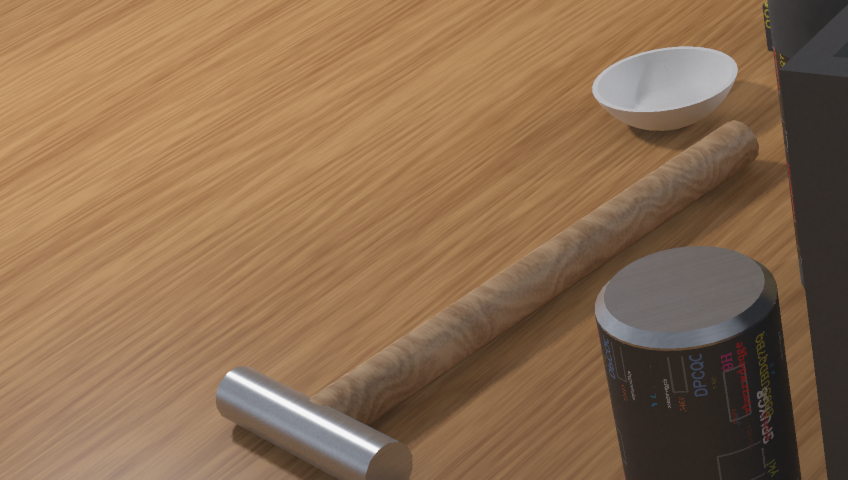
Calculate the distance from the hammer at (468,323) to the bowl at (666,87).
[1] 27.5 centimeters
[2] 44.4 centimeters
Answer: 1
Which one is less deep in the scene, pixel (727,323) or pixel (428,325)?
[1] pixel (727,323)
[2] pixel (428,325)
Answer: 1
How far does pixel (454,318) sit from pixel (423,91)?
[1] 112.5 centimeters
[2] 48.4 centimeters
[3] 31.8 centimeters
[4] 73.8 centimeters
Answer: 3
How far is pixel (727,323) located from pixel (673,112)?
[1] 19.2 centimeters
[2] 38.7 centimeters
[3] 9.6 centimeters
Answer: 2
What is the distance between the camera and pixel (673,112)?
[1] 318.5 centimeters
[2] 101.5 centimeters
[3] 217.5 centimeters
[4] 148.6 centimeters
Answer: 2
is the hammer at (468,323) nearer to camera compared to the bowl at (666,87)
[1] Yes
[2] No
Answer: 1
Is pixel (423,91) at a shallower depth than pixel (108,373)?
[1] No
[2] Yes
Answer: 1
